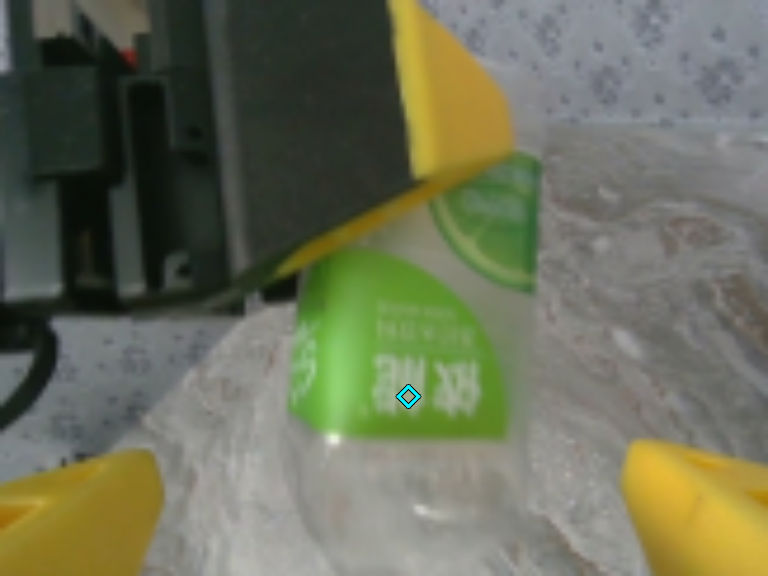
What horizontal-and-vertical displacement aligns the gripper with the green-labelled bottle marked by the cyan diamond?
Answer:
right 0.2 inches / up 0.3 inches
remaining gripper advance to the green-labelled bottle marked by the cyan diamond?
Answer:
0.5 inches
